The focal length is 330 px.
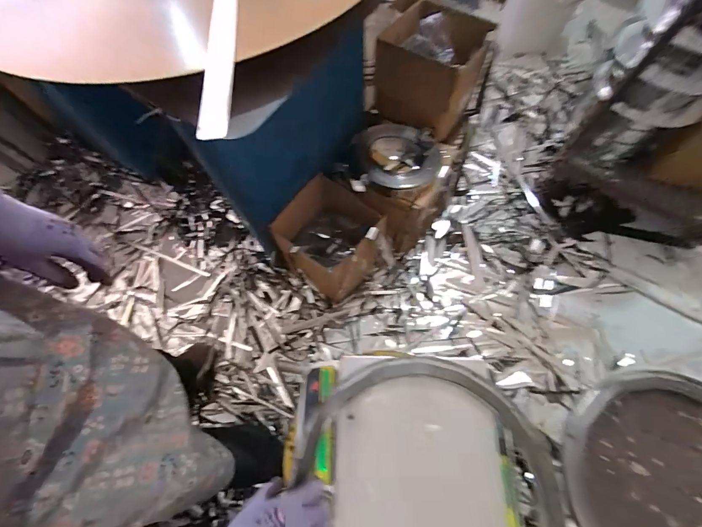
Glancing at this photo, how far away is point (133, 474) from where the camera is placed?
464 mm

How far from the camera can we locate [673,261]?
1.15 meters

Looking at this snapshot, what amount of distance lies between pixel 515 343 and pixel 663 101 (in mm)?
789

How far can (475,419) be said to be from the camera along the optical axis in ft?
1.61

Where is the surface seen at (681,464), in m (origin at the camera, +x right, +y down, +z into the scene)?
(0.555, 0.337, 0.546)

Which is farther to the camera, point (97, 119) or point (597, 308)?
point (97, 119)

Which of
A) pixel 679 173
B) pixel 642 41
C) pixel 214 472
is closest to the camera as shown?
pixel 214 472

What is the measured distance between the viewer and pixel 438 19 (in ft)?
3.06

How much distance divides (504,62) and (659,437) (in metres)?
1.58

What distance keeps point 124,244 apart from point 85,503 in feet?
3.39

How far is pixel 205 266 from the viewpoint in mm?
1179

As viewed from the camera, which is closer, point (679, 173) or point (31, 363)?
point (31, 363)

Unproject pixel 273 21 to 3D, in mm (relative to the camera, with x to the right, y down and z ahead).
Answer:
(-234, -733, 986)

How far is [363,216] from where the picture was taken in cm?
100.1

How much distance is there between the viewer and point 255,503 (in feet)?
1.34

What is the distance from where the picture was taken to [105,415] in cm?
47.1

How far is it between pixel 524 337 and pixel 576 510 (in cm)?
57.7

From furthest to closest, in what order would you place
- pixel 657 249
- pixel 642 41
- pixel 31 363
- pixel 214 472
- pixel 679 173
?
pixel 657 249
pixel 679 173
pixel 642 41
pixel 214 472
pixel 31 363

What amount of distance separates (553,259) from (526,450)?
855 millimetres

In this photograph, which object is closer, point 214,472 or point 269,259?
point 214,472

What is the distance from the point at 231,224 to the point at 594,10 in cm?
216.8

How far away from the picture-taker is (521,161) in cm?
134.0

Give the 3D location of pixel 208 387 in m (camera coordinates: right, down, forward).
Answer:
(-0.445, 0.387, 1.018)
